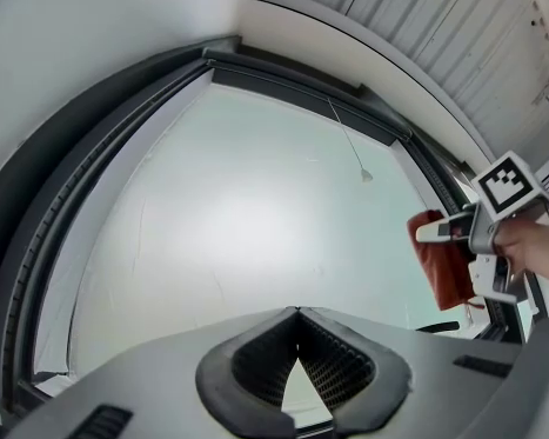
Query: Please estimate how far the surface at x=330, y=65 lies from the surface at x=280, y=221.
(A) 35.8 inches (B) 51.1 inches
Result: (B) 51.1 inches
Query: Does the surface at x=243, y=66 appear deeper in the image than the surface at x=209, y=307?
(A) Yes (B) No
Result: (A) Yes
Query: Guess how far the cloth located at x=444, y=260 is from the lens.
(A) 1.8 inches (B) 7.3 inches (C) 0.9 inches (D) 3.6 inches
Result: (B) 7.3 inches
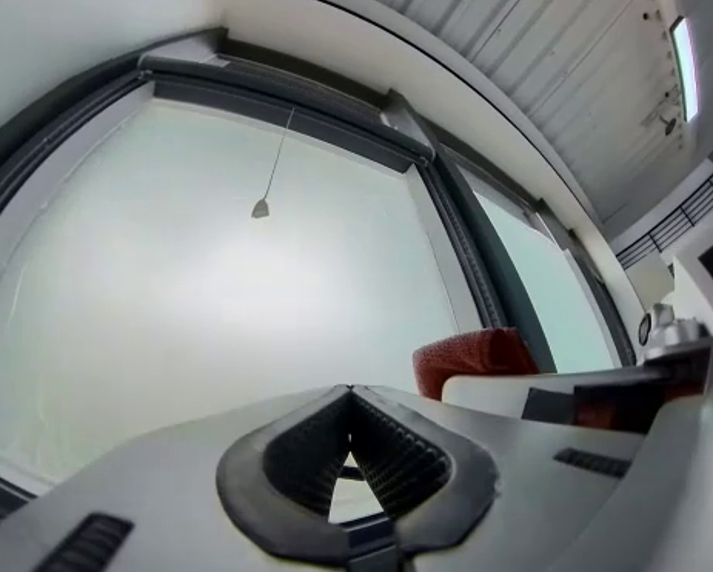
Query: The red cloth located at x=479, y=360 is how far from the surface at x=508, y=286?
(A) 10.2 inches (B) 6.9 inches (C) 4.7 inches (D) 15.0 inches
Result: (D) 15.0 inches
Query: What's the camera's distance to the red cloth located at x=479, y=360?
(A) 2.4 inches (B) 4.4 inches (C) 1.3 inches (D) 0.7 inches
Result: (B) 4.4 inches
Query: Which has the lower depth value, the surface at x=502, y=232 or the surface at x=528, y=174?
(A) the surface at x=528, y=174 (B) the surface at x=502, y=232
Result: (B) the surface at x=502, y=232
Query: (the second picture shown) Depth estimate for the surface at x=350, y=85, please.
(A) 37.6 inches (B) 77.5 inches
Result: (A) 37.6 inches
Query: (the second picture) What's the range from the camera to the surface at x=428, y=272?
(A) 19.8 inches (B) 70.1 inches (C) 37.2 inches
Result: (A) 19.8 inches
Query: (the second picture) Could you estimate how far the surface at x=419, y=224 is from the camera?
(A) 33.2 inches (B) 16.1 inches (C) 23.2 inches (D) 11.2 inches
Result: (C) 23.2 inches
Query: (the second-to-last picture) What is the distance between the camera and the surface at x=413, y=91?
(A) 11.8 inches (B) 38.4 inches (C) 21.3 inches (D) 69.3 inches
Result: (B) 38.4 inches
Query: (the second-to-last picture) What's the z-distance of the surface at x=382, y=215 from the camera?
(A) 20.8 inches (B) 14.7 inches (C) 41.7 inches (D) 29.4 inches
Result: (B) 14.7 inches
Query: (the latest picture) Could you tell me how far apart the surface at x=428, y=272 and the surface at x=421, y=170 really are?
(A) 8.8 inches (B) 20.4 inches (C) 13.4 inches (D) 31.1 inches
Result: (C) 13.4 inches
